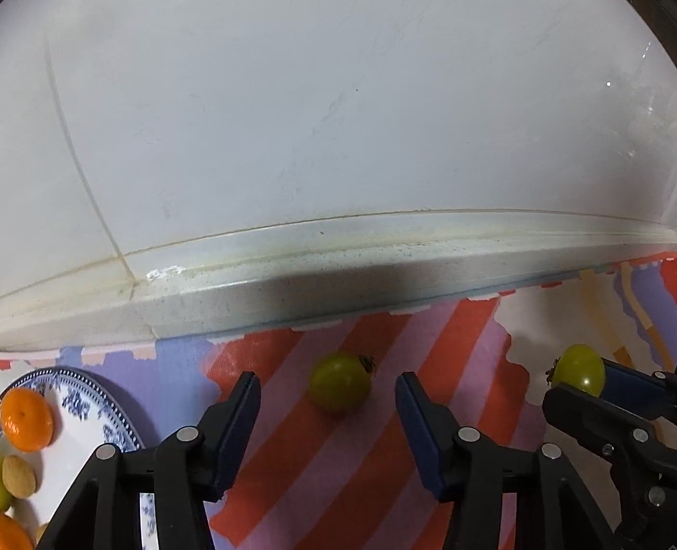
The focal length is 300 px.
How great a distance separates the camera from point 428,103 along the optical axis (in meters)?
0.105

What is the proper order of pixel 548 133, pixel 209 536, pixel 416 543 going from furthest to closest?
1. pixel 548 133
2. pixel 416 543
3. pixel 209 536

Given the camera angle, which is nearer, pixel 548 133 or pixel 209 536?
pixel 209 536

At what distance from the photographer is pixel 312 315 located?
0.159 meters

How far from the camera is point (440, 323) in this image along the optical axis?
16.1 cm

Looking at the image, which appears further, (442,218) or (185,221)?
(442,218)

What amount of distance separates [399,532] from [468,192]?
0.551 feet

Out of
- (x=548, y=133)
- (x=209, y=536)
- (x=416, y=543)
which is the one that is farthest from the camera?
(x=548, y=133)

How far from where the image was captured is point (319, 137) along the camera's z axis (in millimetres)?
110

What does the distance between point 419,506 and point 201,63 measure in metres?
0.198

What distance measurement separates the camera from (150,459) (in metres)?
0.062

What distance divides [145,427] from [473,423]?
17.0 cm

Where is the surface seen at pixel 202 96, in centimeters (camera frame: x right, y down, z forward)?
(-4.8, -6.7, 8.6)

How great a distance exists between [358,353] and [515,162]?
0.443 feet

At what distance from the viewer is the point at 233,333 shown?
151 millimetres

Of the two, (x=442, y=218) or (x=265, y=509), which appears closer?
(x=265, y=509)

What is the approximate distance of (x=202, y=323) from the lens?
0.146 metres

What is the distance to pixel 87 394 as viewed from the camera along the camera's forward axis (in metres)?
0.114

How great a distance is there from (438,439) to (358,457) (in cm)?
6.0

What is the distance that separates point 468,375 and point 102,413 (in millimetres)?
205

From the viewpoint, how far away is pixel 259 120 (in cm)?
9.9

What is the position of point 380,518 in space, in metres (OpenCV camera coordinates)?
(0.020, 0.104, 0.095)

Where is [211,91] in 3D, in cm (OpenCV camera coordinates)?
(-4.5, -6.9, 8.6)
